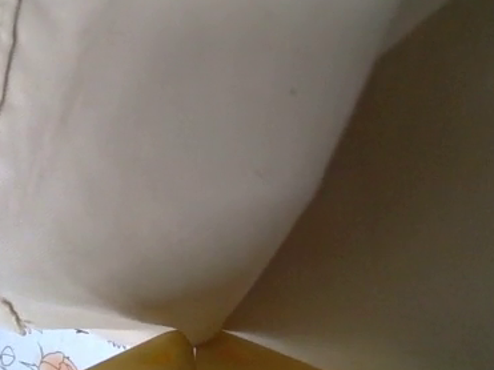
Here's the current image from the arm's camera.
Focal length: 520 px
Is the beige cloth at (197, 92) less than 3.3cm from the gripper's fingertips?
No.
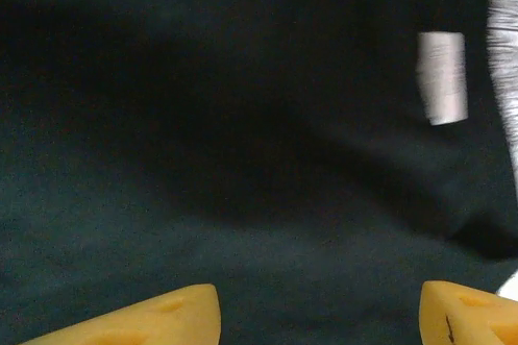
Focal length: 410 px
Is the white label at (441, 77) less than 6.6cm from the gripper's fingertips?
No.
